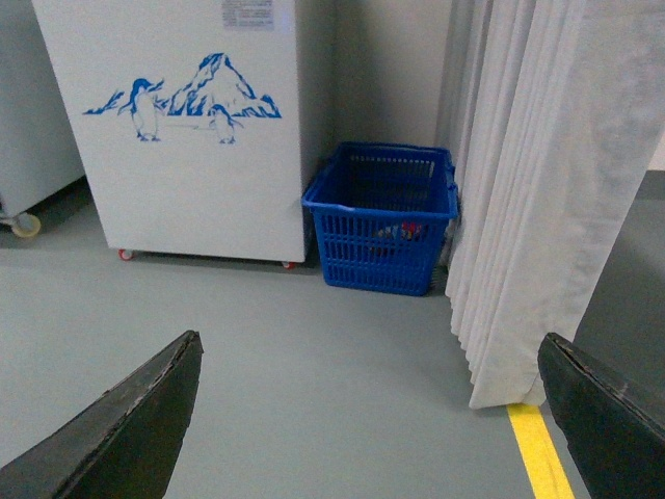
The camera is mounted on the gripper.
For the point at [187, 406] and the point at [529, 25], which is farther from the camera?
=> The point at [529, 25]
How far do you reckon the point at [620, 217] is from the point at [187, 406], in centimeters? Roughly is fine.
=> Approximately 54 cm
Which is nearer in depth, the point at [517, 241] or the point at [354, 234]?
=> The point at [517, 241]
Please tell me the depth of the point at [581, 296] as seen from the camera. Measure in centimeters. Roughly is fine.
=> Approximately 55 cm
Estimate depth: the point at [620, 217]. Measure in centimeters. Roughly is fine.
=> Approximately 48 cm
Estimate the camera's range to the point at [618, 30]. Measure in centimeters. Roughly is fine.
=> Approximately 40 cm
